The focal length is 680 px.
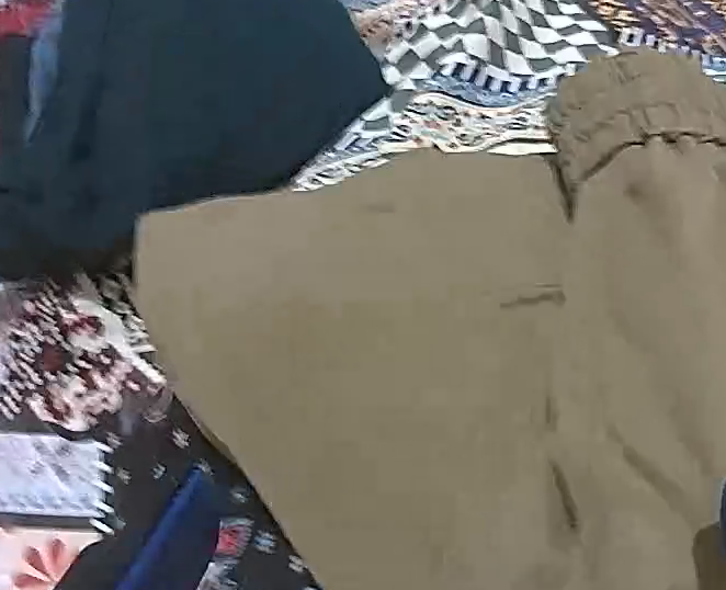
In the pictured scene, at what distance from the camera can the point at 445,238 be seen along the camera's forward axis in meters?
0.20

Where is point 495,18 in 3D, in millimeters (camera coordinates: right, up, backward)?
(66, 146, -330)

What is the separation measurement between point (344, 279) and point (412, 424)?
51mm

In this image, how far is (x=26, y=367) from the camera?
1.069 feet

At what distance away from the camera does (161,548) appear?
91 millimetres

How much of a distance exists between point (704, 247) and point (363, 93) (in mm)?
237

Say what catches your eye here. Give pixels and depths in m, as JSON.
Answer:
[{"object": "pants", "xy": [576, 372], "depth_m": 0.157}]

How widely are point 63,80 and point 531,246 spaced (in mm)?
345

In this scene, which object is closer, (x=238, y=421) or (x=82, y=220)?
(x=238, y=421)

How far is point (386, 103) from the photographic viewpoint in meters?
0.34

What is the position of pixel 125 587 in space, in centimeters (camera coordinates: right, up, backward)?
(-3.3, -3.8, -8.0)

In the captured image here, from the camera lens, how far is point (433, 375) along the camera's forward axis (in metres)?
0.17

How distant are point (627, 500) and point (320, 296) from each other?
0.10 metres

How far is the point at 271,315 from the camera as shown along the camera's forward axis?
0.616ft

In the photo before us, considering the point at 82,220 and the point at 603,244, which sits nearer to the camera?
the point at 603,244

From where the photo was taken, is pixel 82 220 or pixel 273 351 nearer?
pixel 273 351

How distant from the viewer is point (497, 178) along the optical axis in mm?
217

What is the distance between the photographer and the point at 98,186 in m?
0.35
